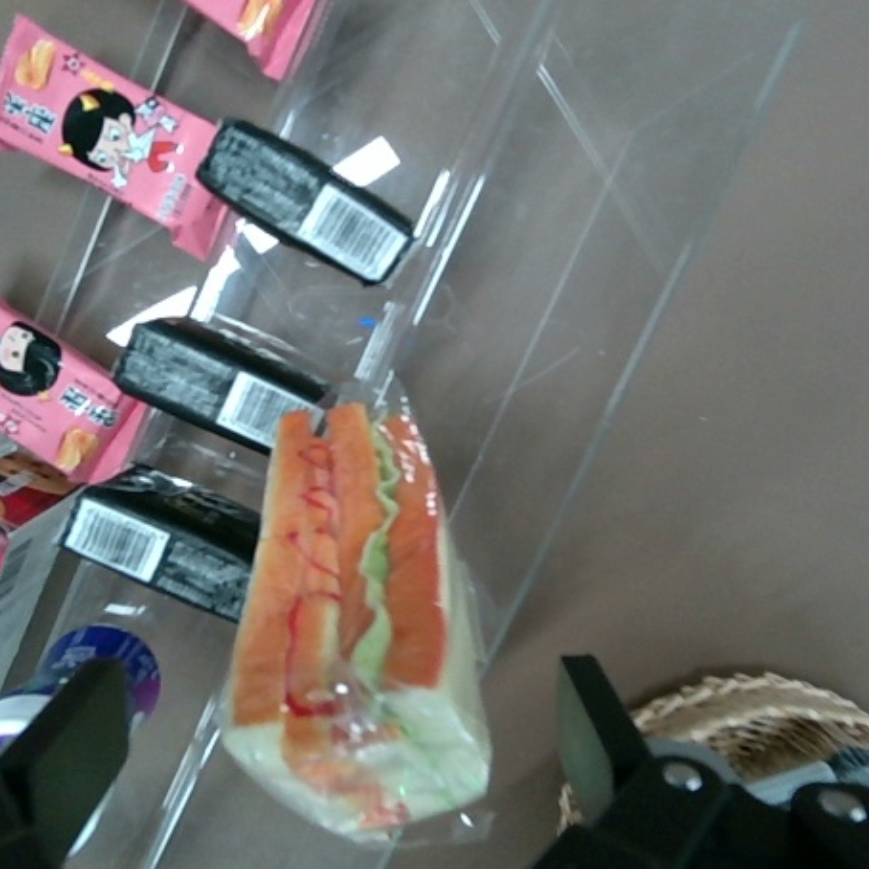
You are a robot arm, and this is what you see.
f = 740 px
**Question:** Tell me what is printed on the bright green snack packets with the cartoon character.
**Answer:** The packets are pink, not green.

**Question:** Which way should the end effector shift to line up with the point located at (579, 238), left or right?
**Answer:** right

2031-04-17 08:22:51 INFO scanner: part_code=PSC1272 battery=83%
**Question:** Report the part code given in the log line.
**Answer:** PSC1272

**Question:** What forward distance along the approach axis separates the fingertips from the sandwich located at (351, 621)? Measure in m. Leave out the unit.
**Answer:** 0.009

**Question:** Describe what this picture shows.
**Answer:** A wrist camera view shows a plastic-wrapped sandwich between two black gripper jaws, with pink snack packets and black packages with barcodes on a clear plastic shelf and a woven basket at the lower right.

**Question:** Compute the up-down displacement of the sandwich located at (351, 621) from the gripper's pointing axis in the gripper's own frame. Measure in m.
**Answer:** 0.005 up

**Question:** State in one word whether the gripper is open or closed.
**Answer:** Open

